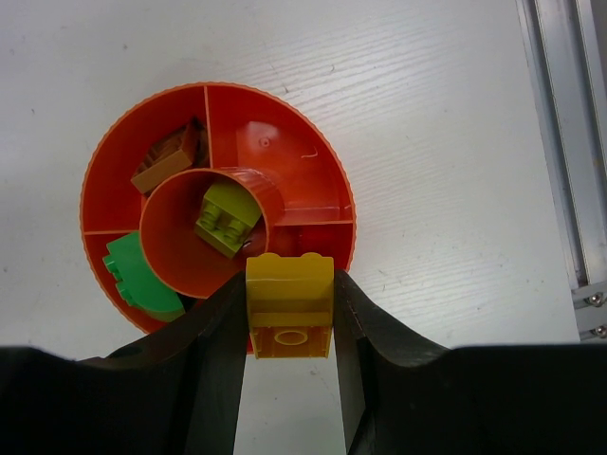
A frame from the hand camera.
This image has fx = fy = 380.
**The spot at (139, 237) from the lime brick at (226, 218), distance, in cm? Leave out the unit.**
4.7

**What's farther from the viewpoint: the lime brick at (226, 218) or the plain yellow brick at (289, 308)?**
lime brick

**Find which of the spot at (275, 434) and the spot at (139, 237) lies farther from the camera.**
spot at (275, 434)

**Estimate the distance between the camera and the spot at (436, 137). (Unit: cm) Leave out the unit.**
28.3

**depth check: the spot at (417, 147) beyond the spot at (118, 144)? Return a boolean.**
True

